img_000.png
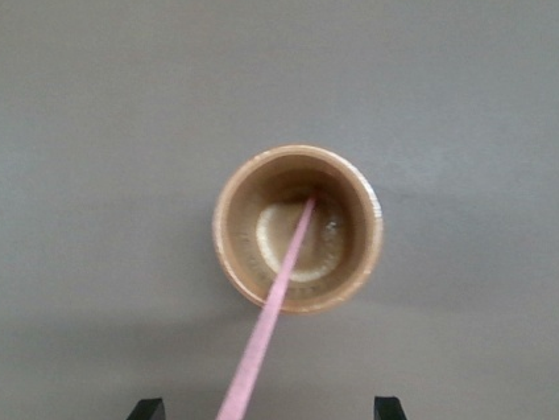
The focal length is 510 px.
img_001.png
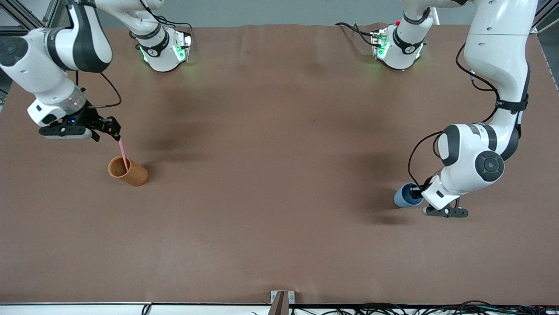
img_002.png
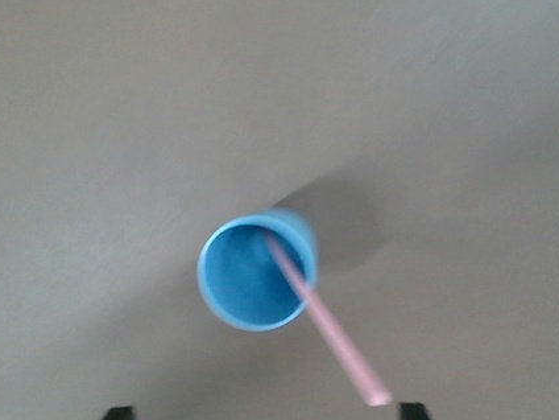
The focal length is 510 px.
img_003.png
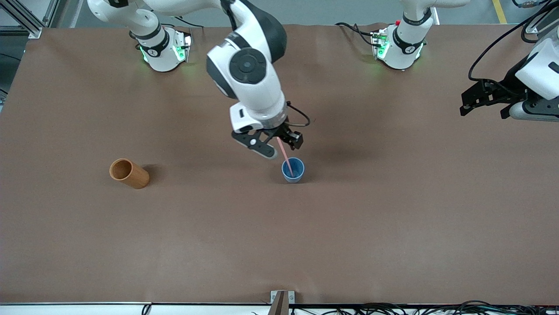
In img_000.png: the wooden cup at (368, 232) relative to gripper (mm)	right 42, up 51, forward 80
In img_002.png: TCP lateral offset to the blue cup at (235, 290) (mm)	left 37
